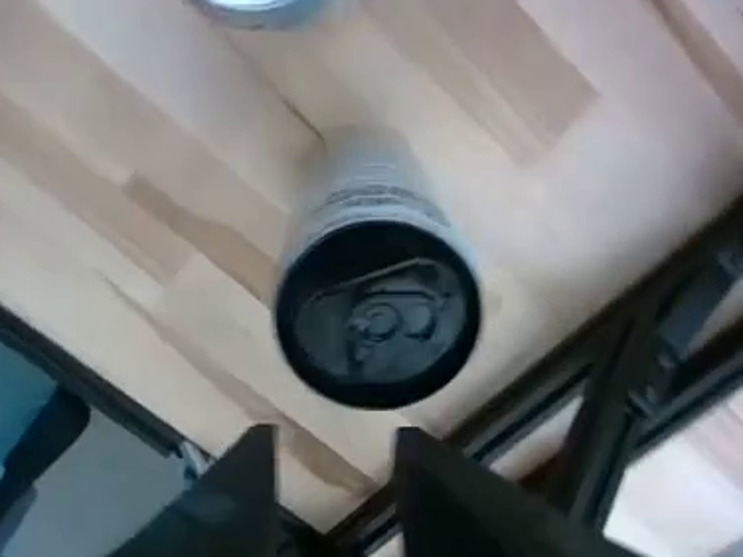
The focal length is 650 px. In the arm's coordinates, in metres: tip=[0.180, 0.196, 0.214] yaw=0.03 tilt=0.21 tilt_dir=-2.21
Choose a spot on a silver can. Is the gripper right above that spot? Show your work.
Silver can: at (368, 297)
Going straight down, the gripper lands at: (366, 281)
Gap right in the image ≈ 0.001 m
Gap up in the image ≈ -0.005 m
Image right, in the arm's axes = (cos(yaw), sin(yaw)) = (cos(0.03), sin(0.03)) = (1.000, 0.030)
Image up, in the arm's axes = (-sin(yaw), cos(yaw)) = (-0.030, 1.000)
Move = gap right × image right + gap up × image up = 0.001 × (1.000, 0.030) + (-0.005) × (-0.030, 1.000) = (0.001, -0.005) m
New position = tip + move = (0.180, 0.196) + (0.001, -0.005) = (0.181, 0.191) m
Distance to move = √(0.001² + (-0.005)²) = 0.005 m
Lined up (within 0.02 m)? 0.005 < 0.02, so yes
